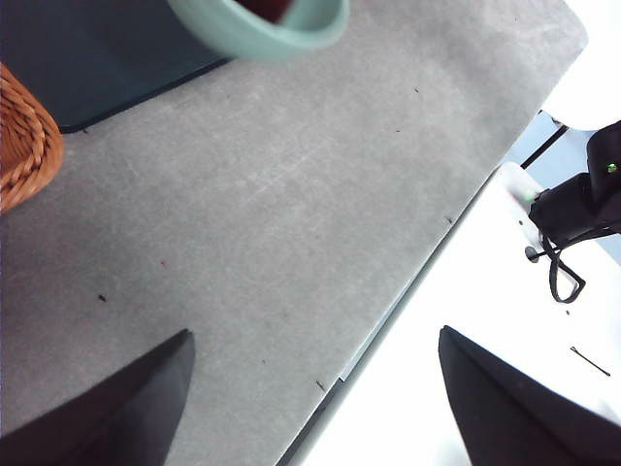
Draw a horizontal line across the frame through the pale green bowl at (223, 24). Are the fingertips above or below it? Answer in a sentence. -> In the frame, the fingertips are below the pale green bowl at (223, 24).
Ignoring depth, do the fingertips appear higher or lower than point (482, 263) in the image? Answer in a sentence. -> The fingertips are lower in the image.
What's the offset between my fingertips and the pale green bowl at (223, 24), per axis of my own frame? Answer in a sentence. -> In gripper coordinates, the offset from the fingertips to the pale green bowl at (223, 24) is 0.047 metres to the left, 0.091 metres up and 0.134 metres forward.
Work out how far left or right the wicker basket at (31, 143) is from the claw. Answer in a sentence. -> The off-center distance of the wicker basket at (31, 143) from the gripper centerline is 0.154 metres to the left.
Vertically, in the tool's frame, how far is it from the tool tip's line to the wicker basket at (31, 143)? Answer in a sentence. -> Seen from the wrist camera, the wicker basket at (31, 143) sits off the gripper axis vertically, at 0.033 metres up.
